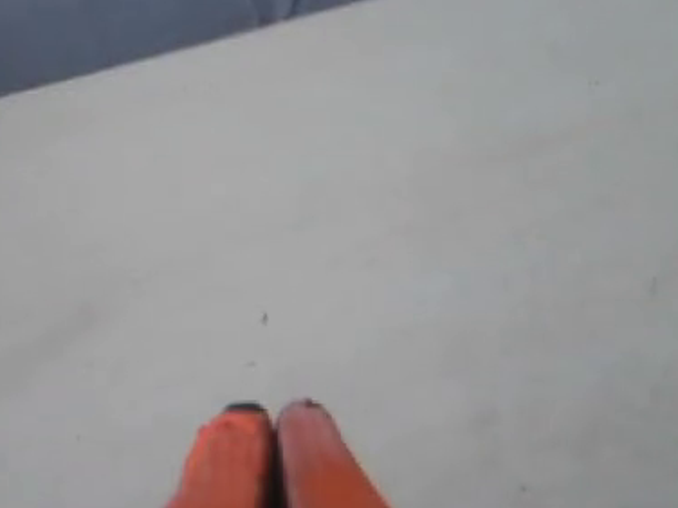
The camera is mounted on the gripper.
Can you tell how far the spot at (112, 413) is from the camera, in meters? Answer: Depth: 0.437 m.
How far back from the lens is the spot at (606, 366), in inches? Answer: 17.2 in.
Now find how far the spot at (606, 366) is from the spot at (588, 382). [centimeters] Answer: About 1.3 cm, straight-line.
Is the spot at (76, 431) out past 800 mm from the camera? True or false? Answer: False.
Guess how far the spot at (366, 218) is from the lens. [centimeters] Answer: Approximately 50.4 cm.
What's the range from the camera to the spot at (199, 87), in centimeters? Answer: Around 58.1 cm.
